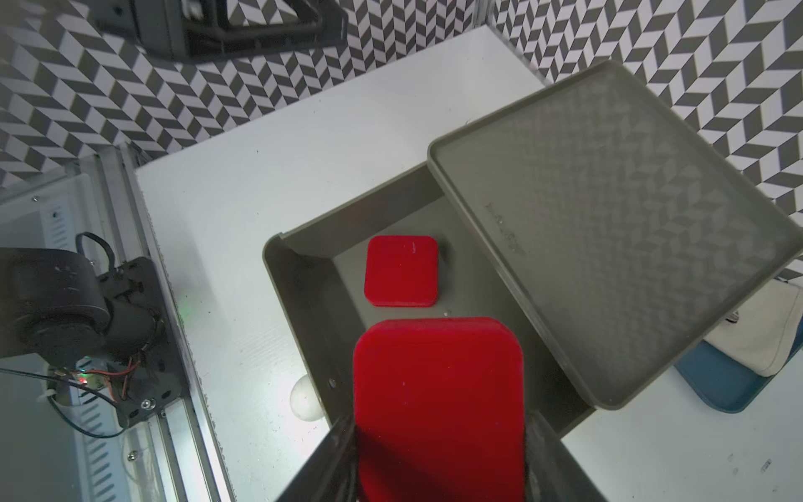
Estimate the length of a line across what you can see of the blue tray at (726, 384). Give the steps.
Physical size ~ 7.2 cm
Edge pixels: (706, 403), (730, 358)
Apparent size = sqrt((730 - 706)**2 + (403 - 358)**2) = 51 px
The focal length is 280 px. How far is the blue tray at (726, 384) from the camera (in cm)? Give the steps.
Depth = focal length * physical size / apparent size = 280 * 7.2 / 51 = 39.5 cm
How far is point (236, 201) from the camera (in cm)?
44.2
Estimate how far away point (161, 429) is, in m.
0.33
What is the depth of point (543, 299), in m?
0.18
